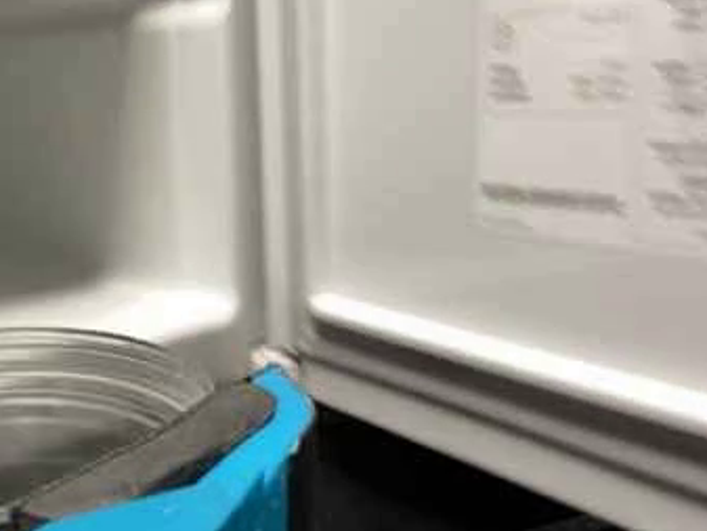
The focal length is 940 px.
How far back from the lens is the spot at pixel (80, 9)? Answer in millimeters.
440 mm

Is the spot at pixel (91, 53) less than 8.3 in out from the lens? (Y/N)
N

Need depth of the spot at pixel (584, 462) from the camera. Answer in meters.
0.296 m

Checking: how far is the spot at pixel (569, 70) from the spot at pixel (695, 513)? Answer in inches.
5.0 in

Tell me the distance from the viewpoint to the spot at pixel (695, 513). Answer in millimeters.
269 mm

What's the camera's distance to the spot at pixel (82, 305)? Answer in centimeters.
41.8 cm

